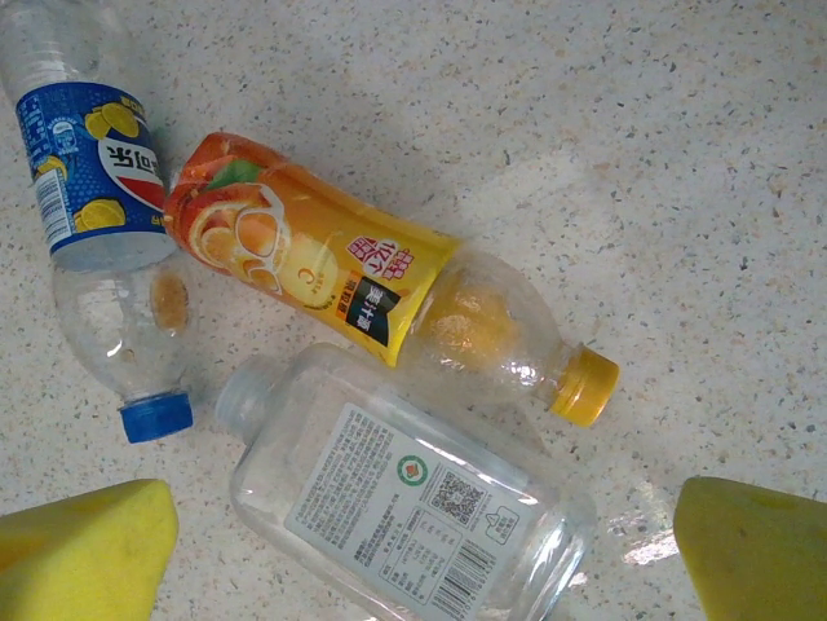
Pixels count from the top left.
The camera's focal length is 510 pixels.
What's the distance between the gripper's fingertips and the orange-labelled bottle @ (x=310, y=252) in cm? -> about 13.4 centimeters
In the photo, does the blue-labelled bottle @ (x=91, y=168) appear to the left of the hand? (yes/no) -> yes
Given the gripper's current pointing direction, how far ahead of the fingertips is the blue-labelled bottle @ (x=91, y=168) in cm? -> about 16.9 centimeters
